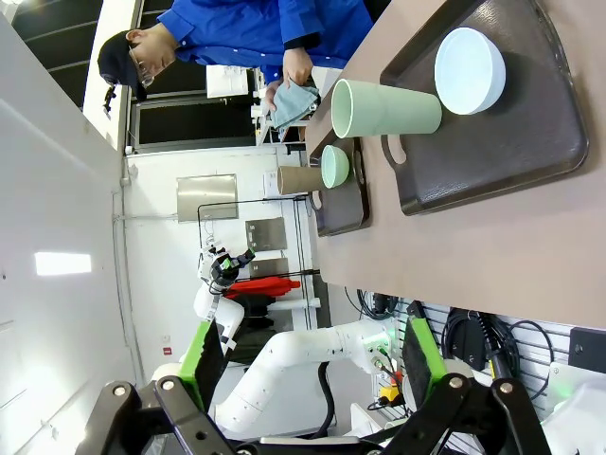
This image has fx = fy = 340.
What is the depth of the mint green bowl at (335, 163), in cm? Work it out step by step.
Real span: about 9.9 cm
Edge pixels: (335, 147), (335, 186)
Span in pixels = 186 - 147 = 39 px
Depth = focal length * real span / span in pixels = 340 * 9.9 / 39 = 86.3 cm
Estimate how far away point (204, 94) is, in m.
4.014
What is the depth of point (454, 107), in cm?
38.8
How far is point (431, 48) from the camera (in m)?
0.483
